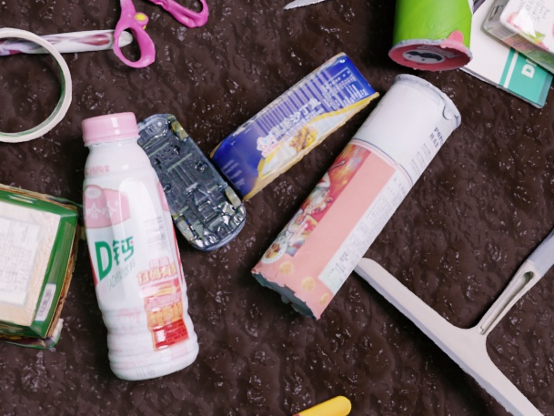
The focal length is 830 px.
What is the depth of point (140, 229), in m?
0.601
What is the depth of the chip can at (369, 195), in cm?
70.7
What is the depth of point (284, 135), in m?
0.669
